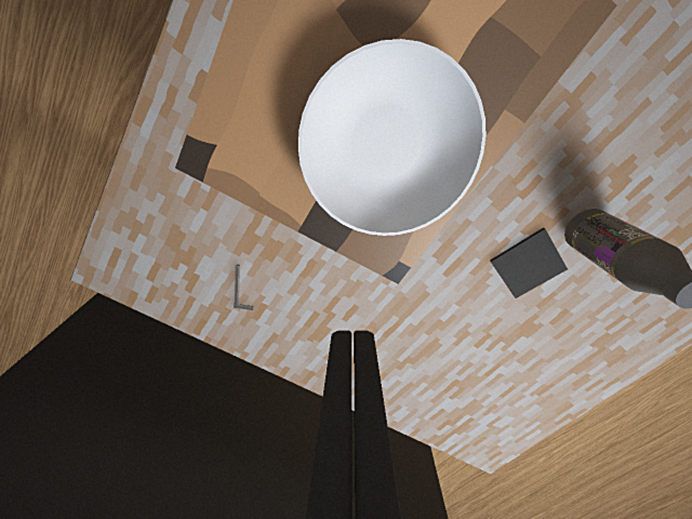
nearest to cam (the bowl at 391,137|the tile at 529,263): bowl
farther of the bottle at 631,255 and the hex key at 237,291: hex key
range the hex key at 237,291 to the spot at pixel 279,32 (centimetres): 29.4
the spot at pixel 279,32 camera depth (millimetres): 306
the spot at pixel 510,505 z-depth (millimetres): 2140
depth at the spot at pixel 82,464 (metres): 0.411
